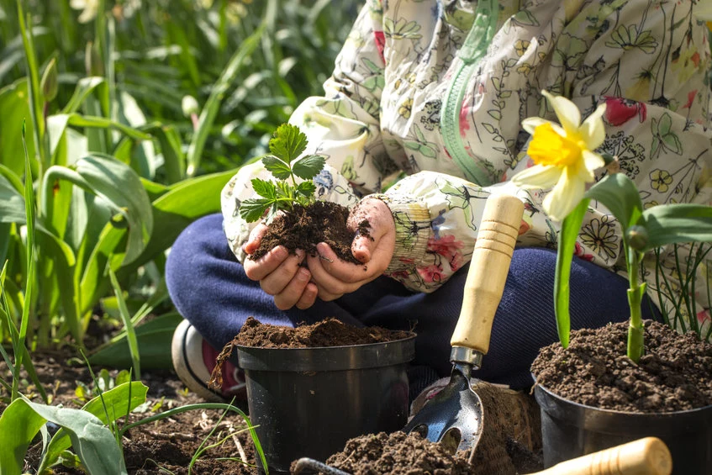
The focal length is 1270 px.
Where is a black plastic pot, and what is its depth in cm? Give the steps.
Pixel: (324, 397)
Endpoints: (250, 414), (406, 377)
Span in pixels = sqrt((406 - 250)^2 + (414 - 377)^2) = 160 px
Physical span: about 12.9 cm
Depth = focal length * physical span / span in pixels = 1270 * 12.9 / 160 = 102.4 cm
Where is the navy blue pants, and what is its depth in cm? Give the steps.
Pixel: (398, 305)
Endpoints: (169, 288), (656, 315)
Span in pixels = sqrt((656 - 169)^2 + (315 - 288)^2) = 488 px
Physical span: about 45.9 cm
Depth = focal length * physical span / span in pixels = 1270 * 45.9 / 488 = 119.5 cm
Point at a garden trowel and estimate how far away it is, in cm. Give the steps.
Pixel: (474, 330)
Endpoints: (444, 444), (507, 197)
Span in pixels = sqrt((507 - 444)^2 + (444 - 197)^2) = 255 px
Physical span: about 19.9 cm
Depth = focal length * physical span / span in pixels = 1270 * 19.9 / 255 = 99.1 cm
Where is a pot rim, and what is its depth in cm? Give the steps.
Pixel: (327, 357)
Endpoints: (236, 361), (414, 352)
Span in pixels = sqrt((414 - 236)^2 + (361 - 352)^2) = 178 px
Physical span: about 14.3 cm
Depth = focal length * physical span / span in pixels = 1270 * 14.3 / 178 = 102.0 cm
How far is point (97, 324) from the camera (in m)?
1.689
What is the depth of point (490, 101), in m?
1.227
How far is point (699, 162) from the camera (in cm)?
119.1
